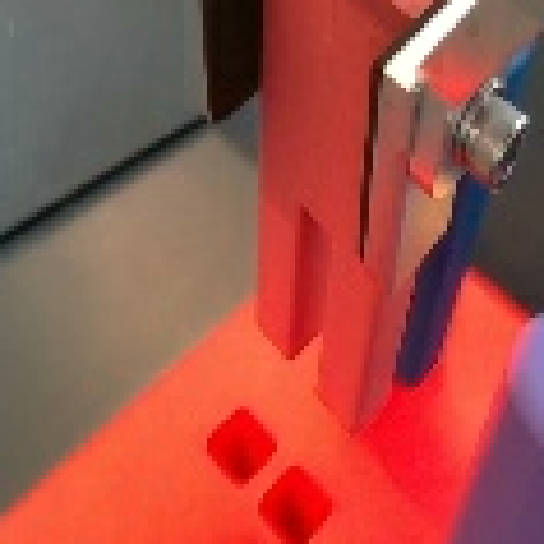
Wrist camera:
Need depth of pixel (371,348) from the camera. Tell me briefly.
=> The estimated depth of pixel (371,348) from the camera is 171 millimeters.
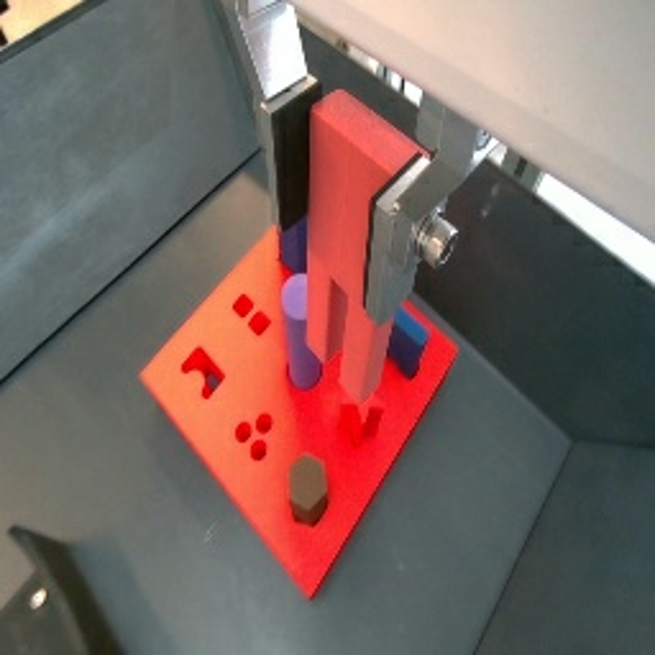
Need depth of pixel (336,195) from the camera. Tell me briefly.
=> The estimated depth of pixel (336,195) from the camera is 142 millimeters.
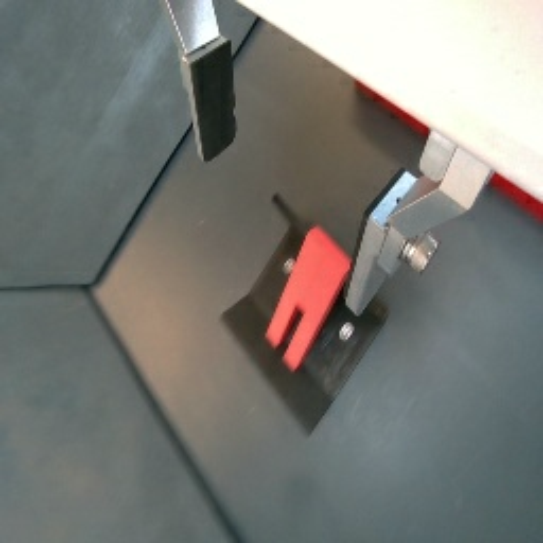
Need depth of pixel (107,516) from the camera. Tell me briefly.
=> The estimated depth of pixel (107,516) from the camera is 314 millimeters.
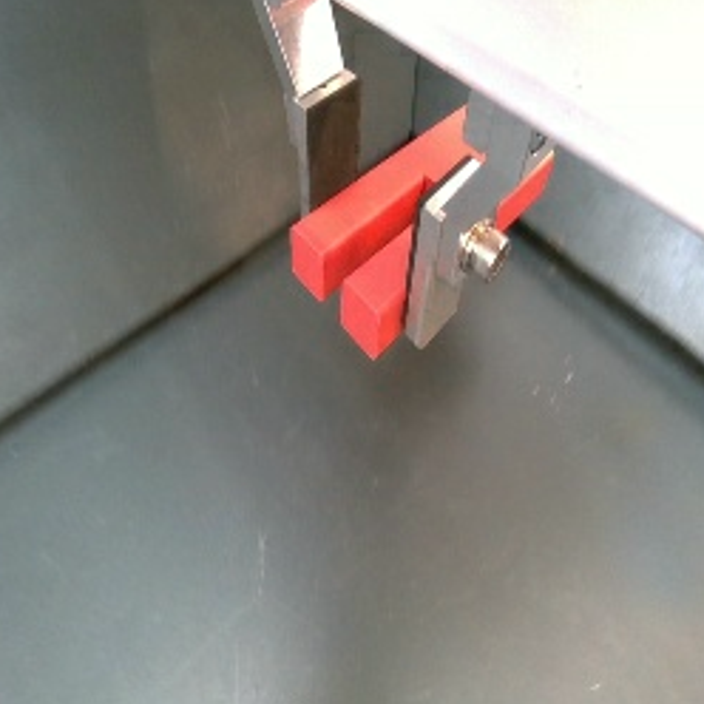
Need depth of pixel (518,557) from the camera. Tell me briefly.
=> The estimated depth of pixel (518,557) from the camera is 156 millimeters.
